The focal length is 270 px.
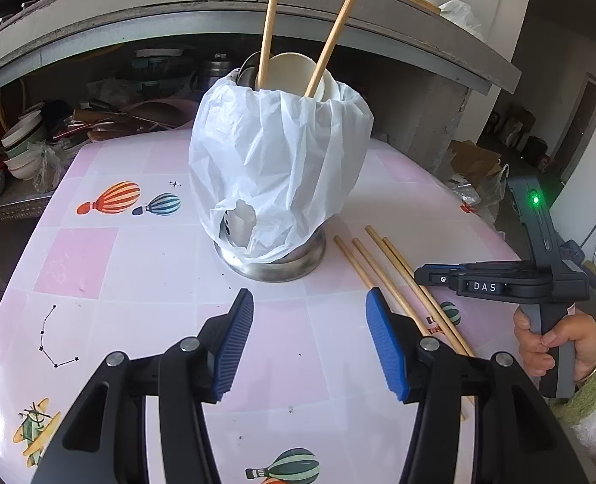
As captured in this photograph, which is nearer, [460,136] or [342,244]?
[342,244]

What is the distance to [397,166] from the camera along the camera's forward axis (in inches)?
17.91

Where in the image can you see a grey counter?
(180, 3)

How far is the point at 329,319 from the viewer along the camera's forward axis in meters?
0.23

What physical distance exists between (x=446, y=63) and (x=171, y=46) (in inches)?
27.79

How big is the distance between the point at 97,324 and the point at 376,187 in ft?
1.31

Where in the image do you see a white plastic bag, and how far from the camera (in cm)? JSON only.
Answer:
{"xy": [279, 162], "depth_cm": 14.4}

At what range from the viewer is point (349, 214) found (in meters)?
0.33

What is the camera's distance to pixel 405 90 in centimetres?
50.7

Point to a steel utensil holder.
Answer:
(274, 266)

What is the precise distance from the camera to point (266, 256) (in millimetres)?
186

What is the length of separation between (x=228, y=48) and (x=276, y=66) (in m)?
0.65

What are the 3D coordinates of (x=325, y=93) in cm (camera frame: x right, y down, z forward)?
(2.2, -12.3, 19.4)

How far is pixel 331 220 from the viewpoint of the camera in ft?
1.05

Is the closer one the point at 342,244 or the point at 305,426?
the point at 305,426

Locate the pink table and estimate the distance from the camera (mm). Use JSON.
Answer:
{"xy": [94, 265], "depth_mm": 214}

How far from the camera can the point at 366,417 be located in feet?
0.55

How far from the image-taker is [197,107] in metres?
0.56

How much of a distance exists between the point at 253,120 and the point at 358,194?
0.26 meters

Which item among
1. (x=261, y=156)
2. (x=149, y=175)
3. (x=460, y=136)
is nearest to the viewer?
(x=261, y=156)

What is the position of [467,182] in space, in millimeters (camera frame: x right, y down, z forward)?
(533, -184, 698)
